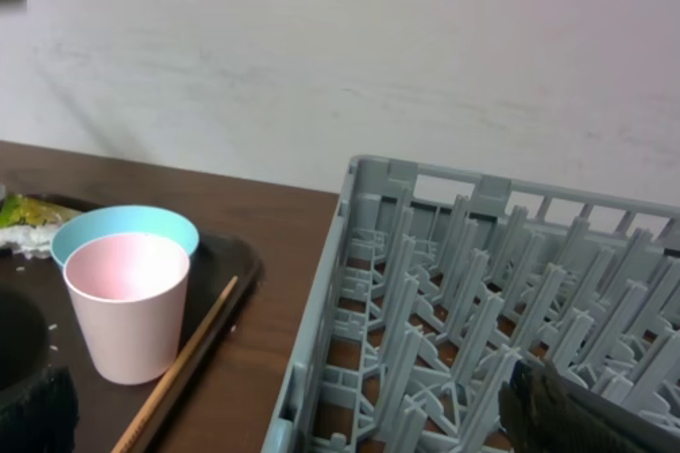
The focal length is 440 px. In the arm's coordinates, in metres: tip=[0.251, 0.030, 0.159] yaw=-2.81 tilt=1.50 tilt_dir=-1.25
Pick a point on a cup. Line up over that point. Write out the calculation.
Cup: pixel (126, 268)
Going straight down, the gripper lands: below the picture
Gap right in the picture ≈ -0.102 m
Gap up in the picture ≈ 0.190 m
Picture right, in the arm's axes = (cos(yaw), sin(yaw)) = (cos(-2.81), sin(-2.81)) = (-0.946, -0.326)
Picture up, in the arm's axes = (-sin(yaw), cos(yaw)) = (0.326, -0.946)
Move = gap right × picture right + gap up × picture up = -0.102 × (-0.946, -0.326) + 0.190 × (0.326, -0.946) = (0.158, -0.146) m
Goal = tip + move = (0.251, 0.030) + (0.158, -0.146) = (0.409, -0.116) m
Length of the move = √(0.158² + (-0.146)²) = 0.215 m
Lined up already (within 0.02 m)? 0.215 ≥ 0.02, so no
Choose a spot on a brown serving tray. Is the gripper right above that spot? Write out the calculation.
Brown serving tray: pixel (33, 295)
Going straight down, the gripper lands: below the picture
Gap right in the picture ≈ -0.198 m
Gap up in the picture ≈ 0.231 m
Picture right, in the arm's axes = (cos(yaw), sin(yaw)) = (cos(-2.81), sin(-2.81)) = (-0.946, -0.326)
Picture up, in the arm's axes = (-sin(yaw), cos(yaw)) = (0.326, -0.946)
Move = gap right × picture right + gap up × picture up = -0.198 × (-0.946, -0.326) + 0.231 × (0.326, -0.946) = (0.263, -0.154) m
Goal = tip + move = (0.251, 0.030) + (0.263, -0.154) = (0.514, -0.124) m
Length of the move = √(0.263² + (-0.154)²) = 0.305 m
Lined up (within 0.02 m)? 0.305 ≥ 0.02, so no
